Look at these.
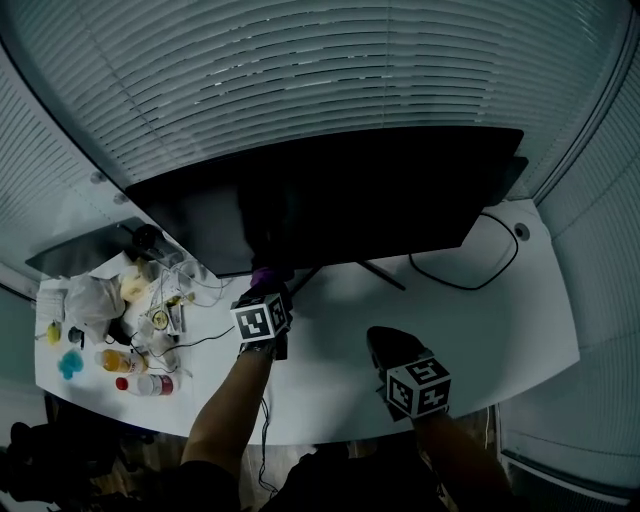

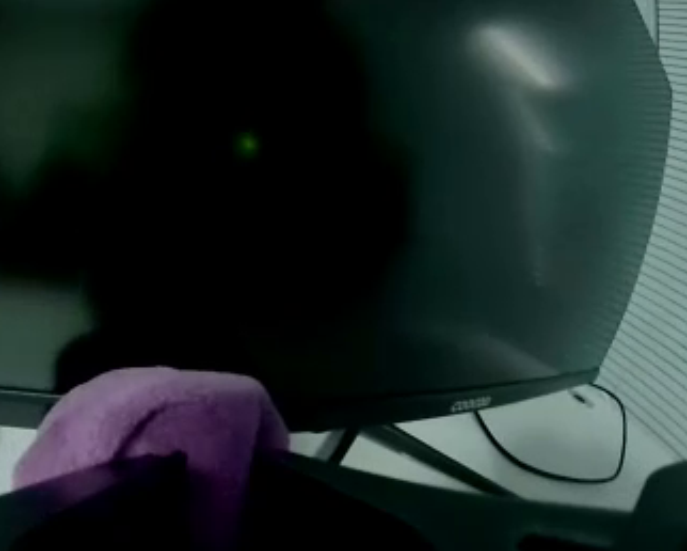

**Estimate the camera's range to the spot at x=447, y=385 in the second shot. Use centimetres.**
19.2 cm

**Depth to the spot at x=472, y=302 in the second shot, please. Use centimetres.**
17.5 cm

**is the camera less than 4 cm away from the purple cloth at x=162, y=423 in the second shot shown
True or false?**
false

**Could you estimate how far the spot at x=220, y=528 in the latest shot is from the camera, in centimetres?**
7.2 cm

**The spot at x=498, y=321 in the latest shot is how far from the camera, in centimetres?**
19.8 cm

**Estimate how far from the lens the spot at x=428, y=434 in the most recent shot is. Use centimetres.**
34.3 cm

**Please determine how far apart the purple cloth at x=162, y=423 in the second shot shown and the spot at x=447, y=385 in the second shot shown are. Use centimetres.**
16.3 cm

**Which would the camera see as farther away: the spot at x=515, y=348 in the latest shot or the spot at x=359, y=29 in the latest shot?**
the spot at x=515, y=348 in the latest shot

